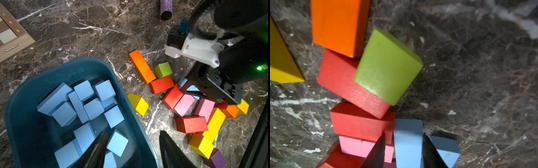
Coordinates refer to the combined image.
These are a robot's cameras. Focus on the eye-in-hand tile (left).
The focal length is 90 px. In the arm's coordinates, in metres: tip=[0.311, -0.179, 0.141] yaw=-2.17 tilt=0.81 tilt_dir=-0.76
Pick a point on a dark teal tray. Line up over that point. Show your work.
Dark teal tray: at (28, 87)
Going straight down, the gripper lands at: (122, 124)
Error right in the picture ≈ -0.157 m
Error up in the picture ≈ 0.058 m
Picture right, in the arm's axes = (cos(yaw), sin(yaw)) = (cos(-2.17), sin(-2.17)) = (-0.564, -0.826)
Picture up, in the arm's axes = (-sin(yaw), cos(yaw)) = (0.826, -0.564)
Move = error right × picture right + error up × picture up = -0.157 × (-0.564, -0.826) + 0.058 × (0.826, -0.564) = (0.136, 0.097) m
Target = tip + move = (0.311, -0.179) + (0.136, 0.097) = (0.447, -0.082) m
Length of the move = √(0.136² + 0.097²) = 0.167 m
Lined up already (within 0.02 m)? 0.167 ≥ 0.02, so no
